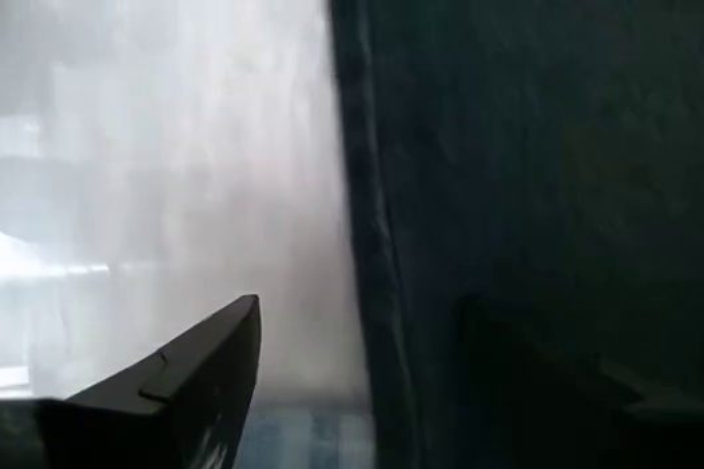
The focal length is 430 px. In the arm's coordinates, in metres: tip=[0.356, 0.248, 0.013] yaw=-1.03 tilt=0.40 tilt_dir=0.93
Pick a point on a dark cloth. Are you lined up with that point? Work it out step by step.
Dark cloth: at (533, 201)
Where the gripper would land: (364, 312)
Error right in the picture ≈ 0.042 m
Error up in the picture ≈ 0.029 m
Picture right, in the arm's axes = (cos(yaw), sin(yaw)) = (cos(-1.03), sin(-1.03)) = (0.515, -0.857)
Picture up, in the arm's axes = (-sin(yaw), cos(yaw)) = (0.857, 0.515)
Move = error right * picture right + error up * picture up = 0.042 * (0.515, -0.857) + 0.029 * (0.857, 0.515) = (0.046, -0.021) m
New position = tip + move = (0.356, 0.248) + (0.046, -0.021) = (0.402, 0.227) m
Distance to move = sqrt(0.046^2 + (-0.021)^2) = 0.051 m
Lined up (within 0.02 m)? 0.051 >= 0.02, so no
